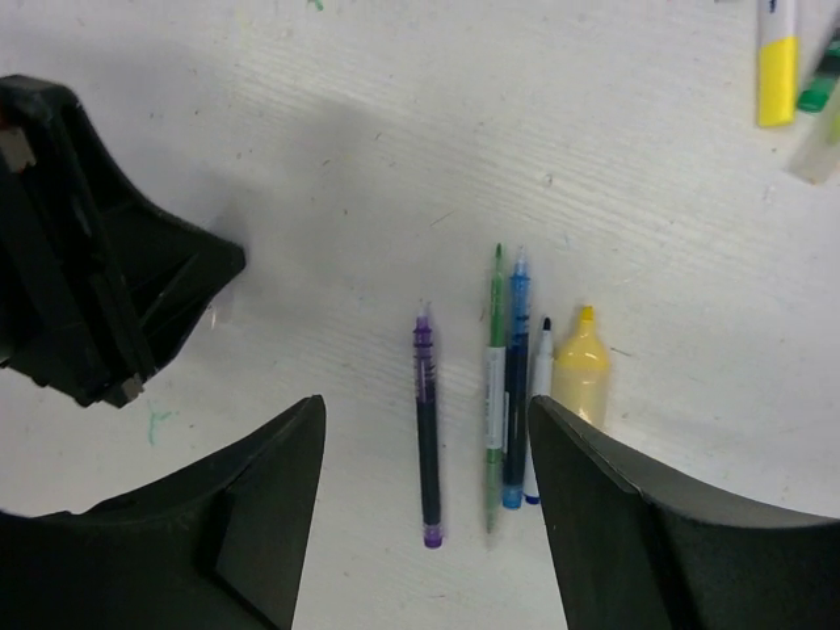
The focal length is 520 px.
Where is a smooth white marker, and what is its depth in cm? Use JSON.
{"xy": [544, 364], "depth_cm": 23.3}
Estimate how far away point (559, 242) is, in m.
0.228
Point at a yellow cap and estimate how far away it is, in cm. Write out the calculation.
Position in the image: (780, 55)
Edges: (777, 125), (779, 40)
Span in pixels = sqrt((779 - 777)**2 + (125 - 40)**2) = 85 px
Physical span ~ 3.1 cm
Distance from the camera = focal length * physical span / span in pixels = 520 * 3.1 / 85 = 19.0 cm
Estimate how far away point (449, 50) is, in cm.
22.1
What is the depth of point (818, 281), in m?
0.213
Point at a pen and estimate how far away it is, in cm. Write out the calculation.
Position in the image: (424, 348)
Edges: (422, 309), (432, 547)
Span in pixels = sqrt((432 - 422)**2 + (547 - 309)**2) = 238 px
Physical span ~ 11.9 cm
Distance from the camera = focal length * physical span / span in pixels = 520 * 11.9 / 238 = 26.0 cm
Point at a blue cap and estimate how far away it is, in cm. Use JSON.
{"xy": [512, 498], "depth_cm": 24.4}
